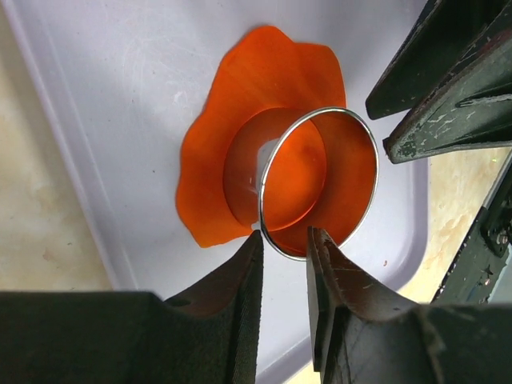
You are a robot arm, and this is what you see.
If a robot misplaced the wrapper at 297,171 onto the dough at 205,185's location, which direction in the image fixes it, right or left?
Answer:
right
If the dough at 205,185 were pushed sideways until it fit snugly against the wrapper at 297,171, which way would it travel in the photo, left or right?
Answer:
right
